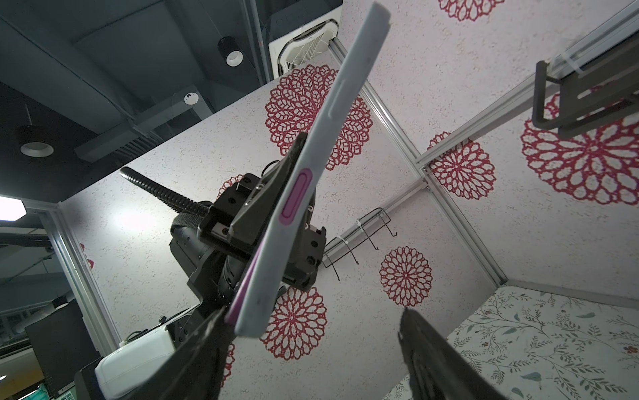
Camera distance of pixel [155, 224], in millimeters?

Approximately 687 millimeters.

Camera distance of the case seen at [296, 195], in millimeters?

Approximately 84 millimeters.

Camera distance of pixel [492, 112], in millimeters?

Approximately 460 millimeters.

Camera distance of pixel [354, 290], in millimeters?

Approximately 700 millimeters.

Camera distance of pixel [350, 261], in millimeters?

Approximately 713 millimeters.

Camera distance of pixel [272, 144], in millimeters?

Approximately 760 millimeters.

